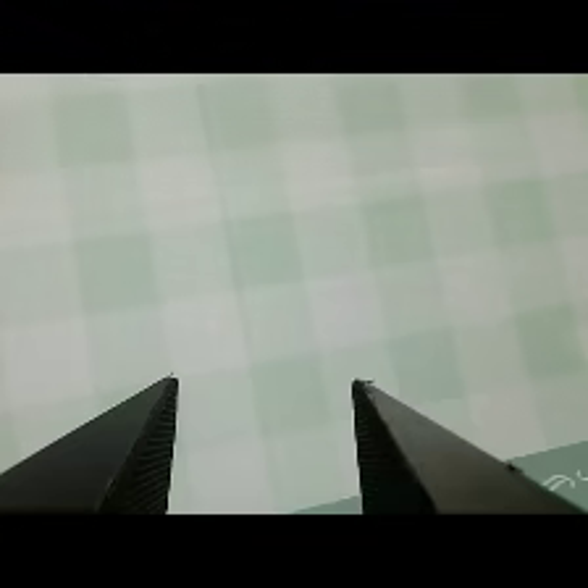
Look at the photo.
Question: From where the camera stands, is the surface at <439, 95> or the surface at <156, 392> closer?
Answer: Between the surface at <439, 95> and the surface at <156, 392>, the one that comes first in depth is the surface at <156, 392>.

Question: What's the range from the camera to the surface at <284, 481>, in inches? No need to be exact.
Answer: The camera sees the surface at <284, 481> at a depth of 13 inches.

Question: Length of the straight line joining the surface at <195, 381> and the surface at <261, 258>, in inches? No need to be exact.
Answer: The distance separating the surface at <195, 381> and the surface at <261, 258> is roughly 3 inches.

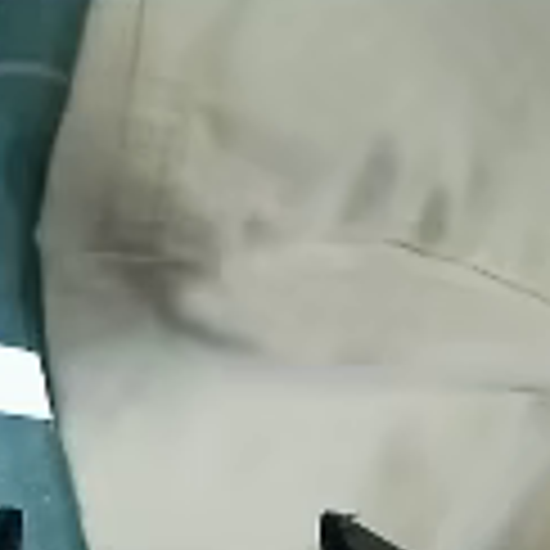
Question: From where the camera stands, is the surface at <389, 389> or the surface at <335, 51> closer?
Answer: Between the surface at <389, 389> and the surface at <335, 51>, the one that comes first in depth is the surface at <335, 51>.

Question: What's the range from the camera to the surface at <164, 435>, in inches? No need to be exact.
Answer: The camera sees the surface at <164, 435> at a depth of 9 inches.

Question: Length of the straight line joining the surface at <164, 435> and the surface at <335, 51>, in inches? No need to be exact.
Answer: The distance separating the surface at <164, 435> and the surface at <335, 51> is roughly 3 inches.

